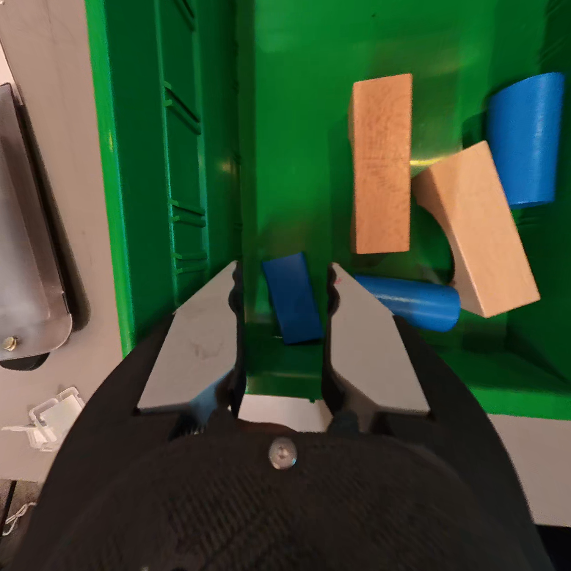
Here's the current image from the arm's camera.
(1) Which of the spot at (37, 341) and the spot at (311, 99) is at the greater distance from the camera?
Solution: The spot at (37, 341).
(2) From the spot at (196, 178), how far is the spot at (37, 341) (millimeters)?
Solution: 203 mm.
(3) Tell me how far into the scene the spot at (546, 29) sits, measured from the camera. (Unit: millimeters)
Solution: 136 mm.
